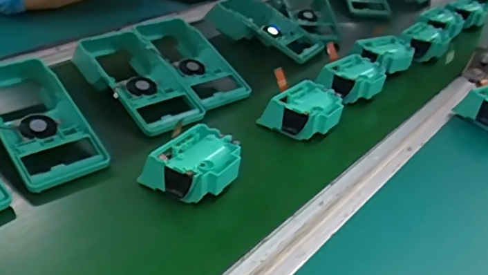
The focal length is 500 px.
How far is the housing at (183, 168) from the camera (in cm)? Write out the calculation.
Edges: (153, 150), (232, 182)
Real size ≈ 7.8 cm
Size in pixels = √((232 - 153)² + (182 - 150)²) = 85 px
Depth = focal length · real size / size in pixels = 500 · 7.8 / 85 = 45.9 cm
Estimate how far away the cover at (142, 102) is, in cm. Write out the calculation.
Edges: (92, 37), (187, 124)
Real size ≈ 15.6 cm
Size in pixels = √((187 - 92)² + (124 - 37)²) = 129 px
Depth = focal length · real size / size in pixels = 500 · 15.6 / 129 = 60.5 cm
